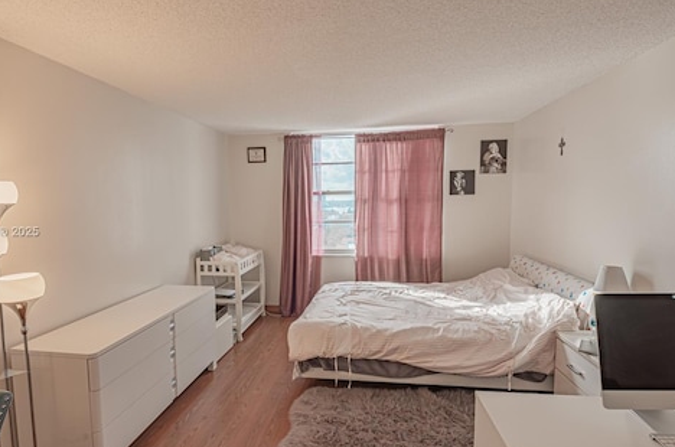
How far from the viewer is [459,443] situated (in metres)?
2.26

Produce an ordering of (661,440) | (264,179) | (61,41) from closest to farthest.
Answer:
(661,440), (61,41), (264,179)

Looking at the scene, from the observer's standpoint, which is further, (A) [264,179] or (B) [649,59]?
(A) [264,179]

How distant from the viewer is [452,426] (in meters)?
2.42

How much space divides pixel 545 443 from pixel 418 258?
352 centimetres

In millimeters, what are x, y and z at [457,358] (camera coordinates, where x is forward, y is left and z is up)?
(2701, -845, -962)

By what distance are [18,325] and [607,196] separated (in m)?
3.78

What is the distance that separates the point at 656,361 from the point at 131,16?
2484 mm

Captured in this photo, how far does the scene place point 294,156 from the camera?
472 centimetres

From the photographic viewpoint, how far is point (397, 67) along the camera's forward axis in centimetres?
249

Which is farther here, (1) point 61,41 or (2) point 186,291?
(2) point 186,291

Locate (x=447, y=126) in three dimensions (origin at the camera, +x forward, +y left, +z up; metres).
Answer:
(4.58, -1.29, 1.15)

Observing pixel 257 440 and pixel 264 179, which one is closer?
pixel 257 440

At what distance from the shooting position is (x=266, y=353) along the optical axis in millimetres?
3597

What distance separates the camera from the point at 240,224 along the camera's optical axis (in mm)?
4961

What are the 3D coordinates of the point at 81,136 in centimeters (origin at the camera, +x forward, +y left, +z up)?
(243, 172, 58)

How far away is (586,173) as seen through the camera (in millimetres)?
3020

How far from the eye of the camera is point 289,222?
4.76 meters

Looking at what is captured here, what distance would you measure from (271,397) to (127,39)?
8.31ft

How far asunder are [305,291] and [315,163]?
1648 millimetres

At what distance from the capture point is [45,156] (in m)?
2.14

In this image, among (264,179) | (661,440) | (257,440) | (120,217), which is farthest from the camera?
(264,179)

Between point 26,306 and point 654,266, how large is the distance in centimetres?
333
